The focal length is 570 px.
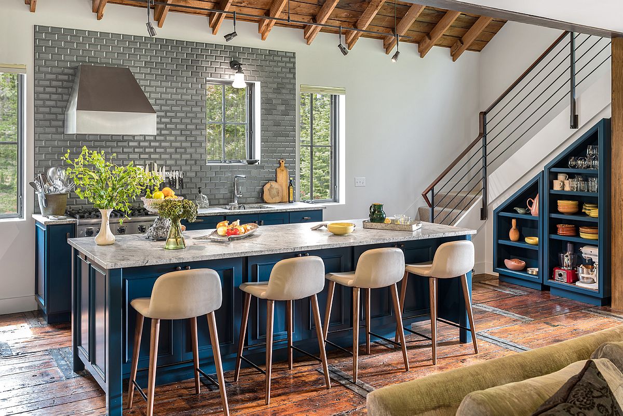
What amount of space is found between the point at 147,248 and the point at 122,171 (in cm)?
66

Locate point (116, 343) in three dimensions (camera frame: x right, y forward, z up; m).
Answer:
(-1.12, 3.28, -0.78)

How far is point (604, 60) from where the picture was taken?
6609mm

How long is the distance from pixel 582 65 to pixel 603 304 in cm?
316

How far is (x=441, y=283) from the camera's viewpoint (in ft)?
16.1

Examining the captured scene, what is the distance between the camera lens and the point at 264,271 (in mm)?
3980

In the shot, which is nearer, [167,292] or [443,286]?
[167,292]

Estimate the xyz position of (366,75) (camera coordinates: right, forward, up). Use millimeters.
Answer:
(726, 7469, 1746)

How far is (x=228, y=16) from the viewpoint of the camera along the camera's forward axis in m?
6.34

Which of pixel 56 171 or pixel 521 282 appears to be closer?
pixel 56 171

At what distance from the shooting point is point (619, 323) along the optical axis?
5105 millimetres

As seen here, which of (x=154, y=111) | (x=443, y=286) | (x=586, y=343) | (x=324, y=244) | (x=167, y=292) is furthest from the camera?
(x=154, y=111)

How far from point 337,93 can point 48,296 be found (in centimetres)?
412

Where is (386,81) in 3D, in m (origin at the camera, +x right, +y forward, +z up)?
(1.01, 7.62, 1.70)

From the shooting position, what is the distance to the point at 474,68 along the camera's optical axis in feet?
27.5

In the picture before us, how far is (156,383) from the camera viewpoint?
3740mm

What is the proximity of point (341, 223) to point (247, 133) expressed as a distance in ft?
9.33

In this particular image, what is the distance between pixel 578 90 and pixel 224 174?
4.61m

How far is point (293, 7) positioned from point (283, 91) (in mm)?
981

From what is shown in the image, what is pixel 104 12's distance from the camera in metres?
5.87

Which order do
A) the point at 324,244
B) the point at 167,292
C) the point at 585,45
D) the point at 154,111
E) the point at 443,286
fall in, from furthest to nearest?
1. the point at 585,45
2. the point at 154,111
3. the point at 443,286
4. the point at 324,244
5. the point at 167,292

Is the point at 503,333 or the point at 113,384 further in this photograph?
the point at 503,333

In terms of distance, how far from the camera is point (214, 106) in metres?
6.73
